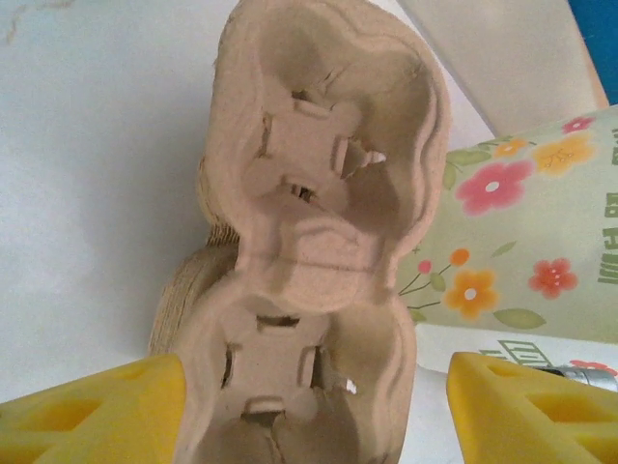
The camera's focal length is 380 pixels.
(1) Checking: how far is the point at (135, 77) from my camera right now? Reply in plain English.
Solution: Close to 23.1 cm.
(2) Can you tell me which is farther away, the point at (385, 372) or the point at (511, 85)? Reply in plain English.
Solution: The point at (511, 85) is deeper.
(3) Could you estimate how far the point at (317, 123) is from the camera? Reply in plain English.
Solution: Roughly 18.4 cm from the viewpoint.
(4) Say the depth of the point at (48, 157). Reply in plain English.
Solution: That's 20.0 cm.
